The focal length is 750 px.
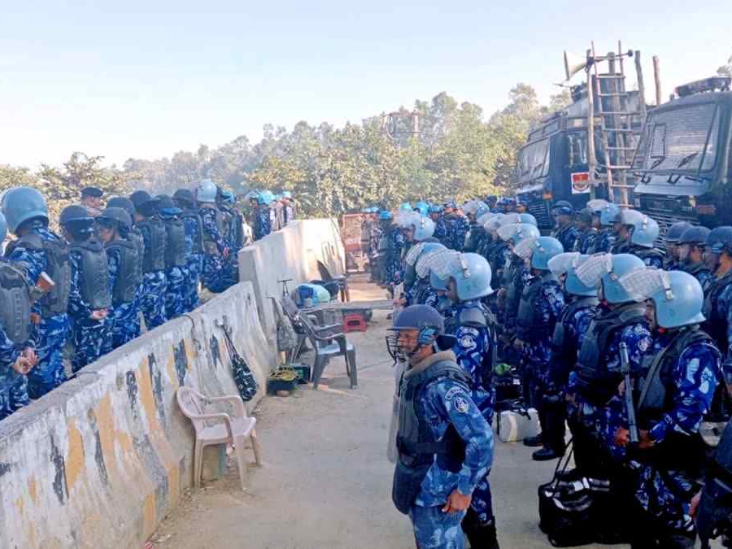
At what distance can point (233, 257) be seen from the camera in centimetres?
1339

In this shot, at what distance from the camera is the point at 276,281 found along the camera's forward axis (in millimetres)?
11974

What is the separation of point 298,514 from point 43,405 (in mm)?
2315

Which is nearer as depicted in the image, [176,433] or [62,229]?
[176,433]

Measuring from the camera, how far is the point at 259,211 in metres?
18.1

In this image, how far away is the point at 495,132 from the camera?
115 feet

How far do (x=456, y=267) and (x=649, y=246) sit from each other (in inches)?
184

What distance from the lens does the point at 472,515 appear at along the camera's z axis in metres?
4.69

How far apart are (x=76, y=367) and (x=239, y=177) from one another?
181ft

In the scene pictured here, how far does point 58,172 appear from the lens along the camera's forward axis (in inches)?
811

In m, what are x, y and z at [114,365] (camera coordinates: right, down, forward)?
(-1.71, 0.62, 5.02)

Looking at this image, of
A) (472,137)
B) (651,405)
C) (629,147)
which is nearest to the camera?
(651,405)

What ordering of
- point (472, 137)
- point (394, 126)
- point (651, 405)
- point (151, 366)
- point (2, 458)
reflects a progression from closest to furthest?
point (2, 458) < point (651, 405) < point (151, 366) < point (472, 137) < point (394, 126)

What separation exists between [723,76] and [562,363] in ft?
25.9

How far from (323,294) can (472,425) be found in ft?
28.9

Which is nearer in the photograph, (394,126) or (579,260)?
(579,260)

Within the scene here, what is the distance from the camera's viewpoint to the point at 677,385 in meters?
4.07

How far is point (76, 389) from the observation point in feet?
14.6

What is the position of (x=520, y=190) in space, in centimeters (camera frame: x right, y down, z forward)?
(360, -195, 1768)

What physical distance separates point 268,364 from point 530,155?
1073 cm

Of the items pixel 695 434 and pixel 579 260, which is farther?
pixel 579 260

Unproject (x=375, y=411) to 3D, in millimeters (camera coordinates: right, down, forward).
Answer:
(104, 1560, 8524)

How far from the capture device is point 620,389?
4.74 metres
